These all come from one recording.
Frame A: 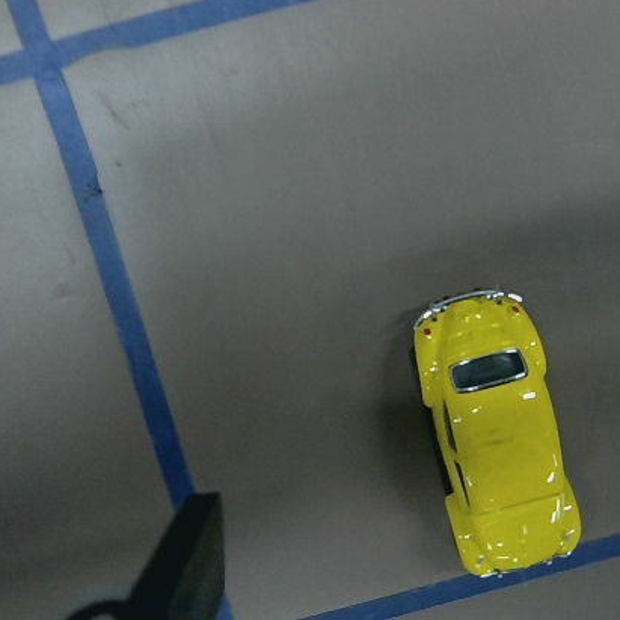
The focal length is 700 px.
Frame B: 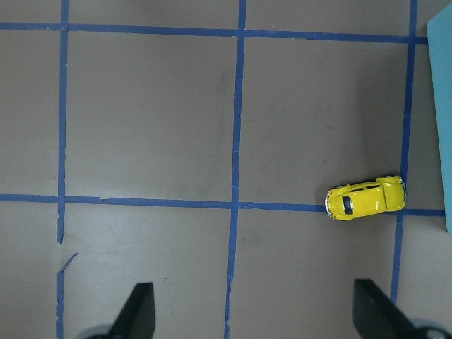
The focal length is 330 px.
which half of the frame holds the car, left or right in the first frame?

right

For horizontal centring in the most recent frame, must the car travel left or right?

left

